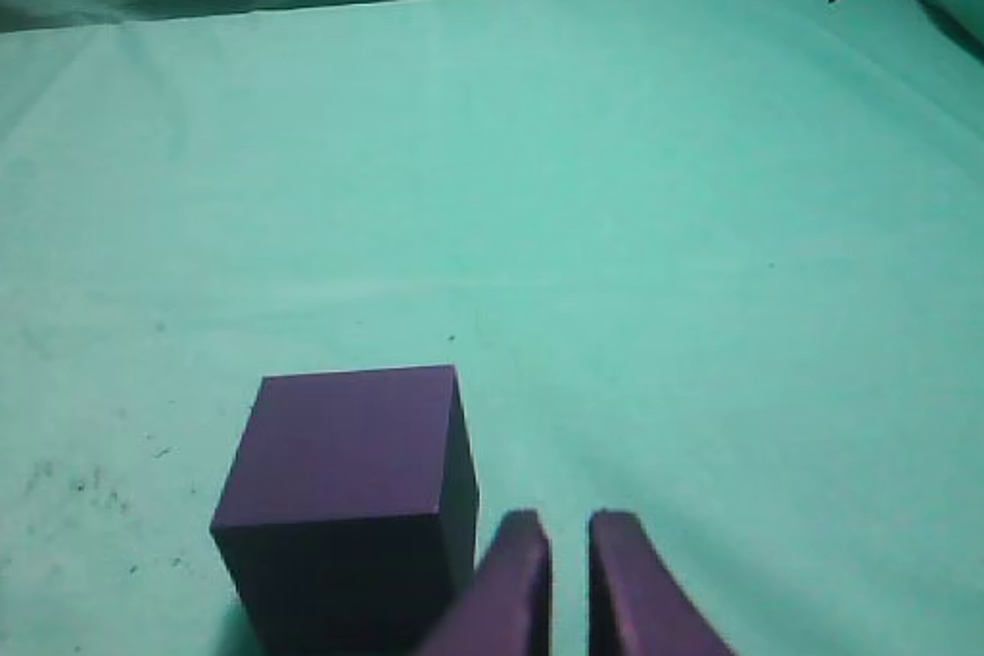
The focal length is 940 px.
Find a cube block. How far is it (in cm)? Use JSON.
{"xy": [350, 497], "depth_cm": 23.2}
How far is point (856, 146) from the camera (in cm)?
46.2
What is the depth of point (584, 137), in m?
0.489
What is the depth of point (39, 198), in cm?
47.6
